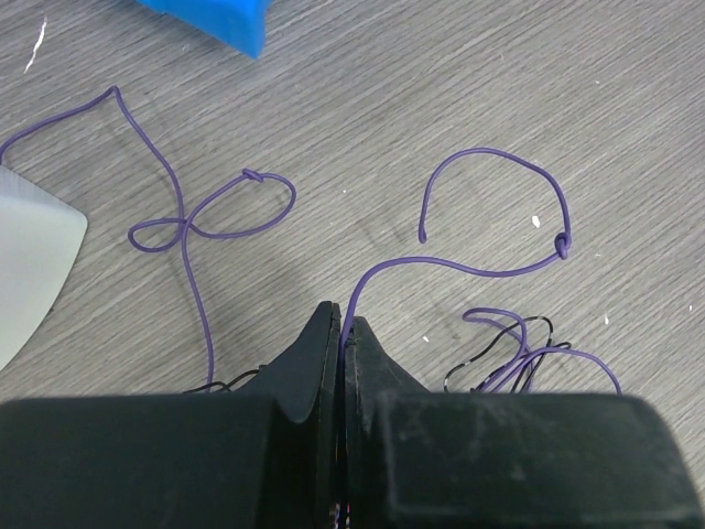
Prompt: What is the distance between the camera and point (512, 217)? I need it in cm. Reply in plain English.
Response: The distance between the lens and point (512, 217) is 23.3 cm.

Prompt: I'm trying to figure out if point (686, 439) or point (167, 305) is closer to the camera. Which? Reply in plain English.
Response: In this photo, of point (686, 439) and point (167, 305), the one closer to the camera is point (167, 305).

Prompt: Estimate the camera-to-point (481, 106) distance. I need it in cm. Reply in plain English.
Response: The distance from the camera to point (481, 106) is 23.4 cm.

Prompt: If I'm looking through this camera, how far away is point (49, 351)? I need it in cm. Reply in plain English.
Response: In camera coordinates, point (49, 351) has a depth of 19.7 cm.

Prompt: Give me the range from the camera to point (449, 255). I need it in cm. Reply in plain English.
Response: The distance between the lens and point (449, 255) is 22.7 cm.

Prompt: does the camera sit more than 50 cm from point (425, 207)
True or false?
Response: False

